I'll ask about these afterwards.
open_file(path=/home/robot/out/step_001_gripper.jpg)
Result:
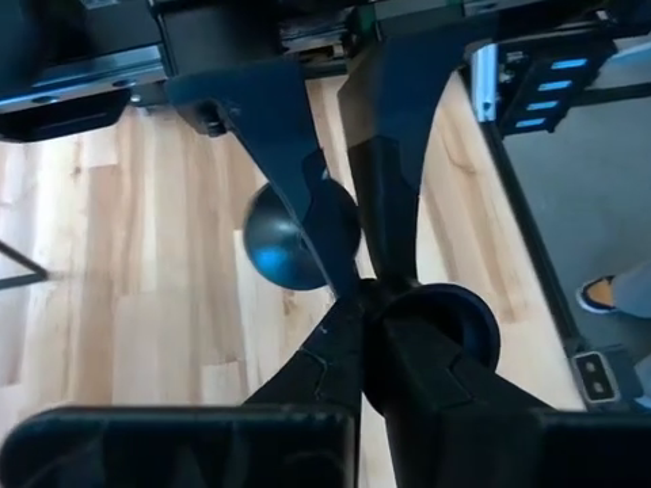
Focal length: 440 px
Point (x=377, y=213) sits 120 mm from the camera.
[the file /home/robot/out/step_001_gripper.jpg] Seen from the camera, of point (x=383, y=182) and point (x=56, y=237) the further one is point (x=56, y=237).
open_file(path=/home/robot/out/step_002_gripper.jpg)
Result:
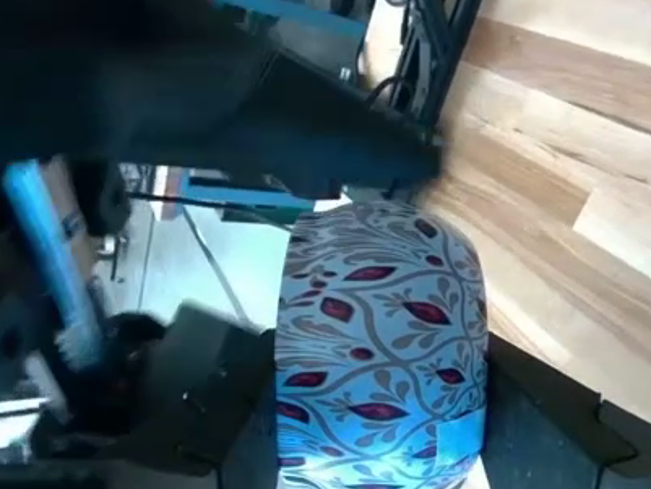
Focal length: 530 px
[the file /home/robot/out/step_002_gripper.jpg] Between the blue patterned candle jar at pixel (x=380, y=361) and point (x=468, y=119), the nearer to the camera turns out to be the blue patterned candle jar at pixel (x=380, y=361).
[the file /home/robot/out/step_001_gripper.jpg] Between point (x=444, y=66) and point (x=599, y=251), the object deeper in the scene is point (x=599, y=251).
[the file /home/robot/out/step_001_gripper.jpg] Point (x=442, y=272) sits 484 mm from the camera.
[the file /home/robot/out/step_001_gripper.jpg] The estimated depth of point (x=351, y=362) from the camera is 71 mm.
